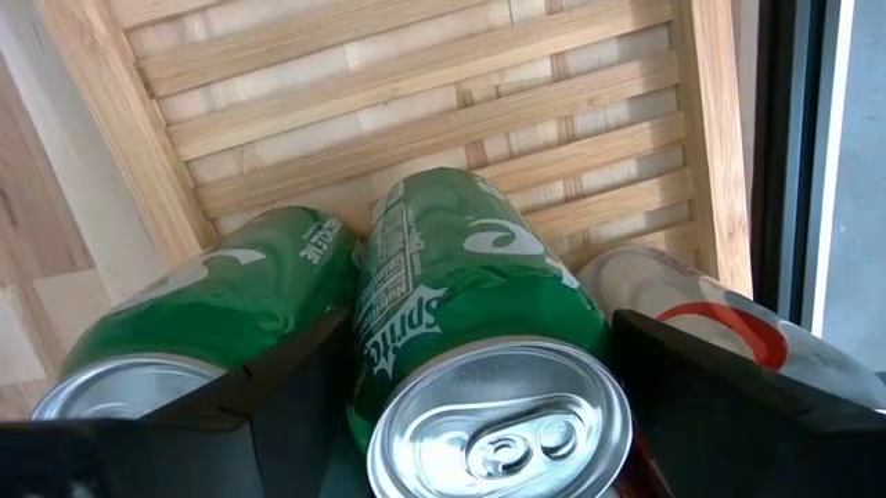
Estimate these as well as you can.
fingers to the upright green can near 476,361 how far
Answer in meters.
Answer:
0.029
